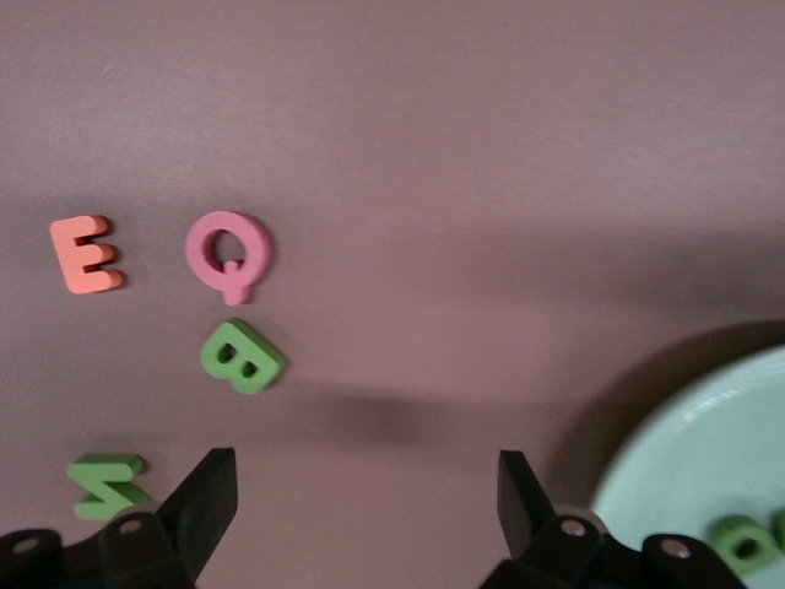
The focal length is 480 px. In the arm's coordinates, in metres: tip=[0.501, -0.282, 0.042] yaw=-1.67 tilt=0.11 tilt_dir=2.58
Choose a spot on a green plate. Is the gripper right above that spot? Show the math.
Green plate: pixel (704, 460)
Going straight down, the gripper lands at: (379, 416)
Gap right in the image ≈ 0.143 m
Gap up in the image ≈ -0.018 m
Image right, in the arm's axes = (cos(yaw), sin(yaw)) = (cos(-1.67), sin(-1.67)) = (-0.099, -0.995)
Image up, in the arm's axes = (-sin(yaw), cos(yaw)) = (0.995, -0.099)
Move = gap right × image right + gap up × image up = 0.143 × (-0.099, -0.995) + (-0.018) × (0.995, -0.099) = (-0.032, -0.141) m
New position = tip + move = (0.501, -0.282) + (-0.032, -0.141) = (0.469, -0.423) m
Distance to move = √((-0.032)² + (-0.141)²) = 0.145 m
Lined up (within 0.02 m)? 0.145 ≥ 0.02, so no
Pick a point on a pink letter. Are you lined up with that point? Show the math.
Pink letter: pixel (236, 276)
Going straight down, the gripper lands at: (379, 416)
Gap right in the image ≈ -0.057 m
Gap up in the image ≈ 0.066 m
Image right, in the arm's axes = (cos(yaw), sin(yaw)) = (cos(-1.67), sin(-1.67)) = (-0.099, -0.995)
Image up, in the arm's axes = (-sin(yaw), cos(yaw)) = (0.995, -0.099)
Move = gap right × image right + gap up × image up = -0.057 × (-0.099, -0.995) + 0.066 × (0.995, -0.099) = (0.071, 0.050) m
New position = tip + move = (0.501, -0.282) + (0.071, 0.050) = (0.572, -0.232) m
Distance to move = √(0.071² + 0.050²) = 0.087 m
Lined up (within 0.02 m)? 0.087 ≥ 0.02, so no
